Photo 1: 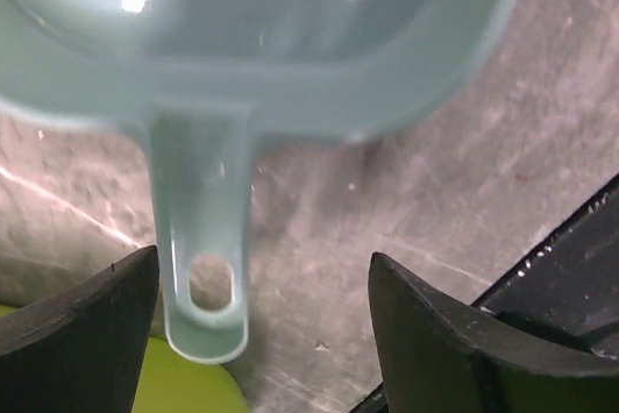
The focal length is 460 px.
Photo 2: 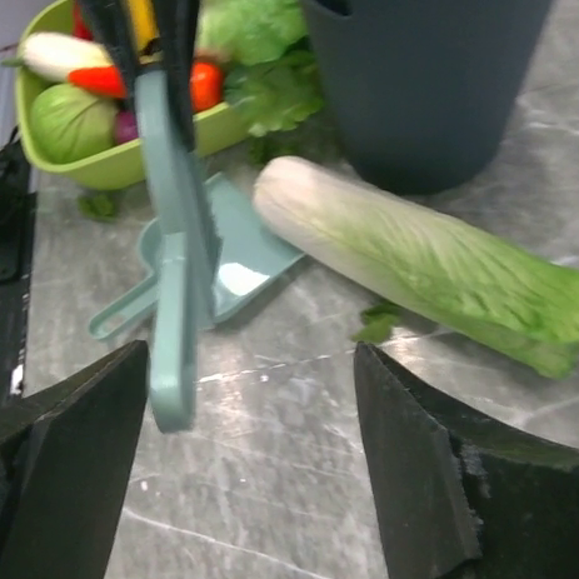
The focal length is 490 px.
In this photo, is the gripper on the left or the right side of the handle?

Right

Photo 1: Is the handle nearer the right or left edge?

Left

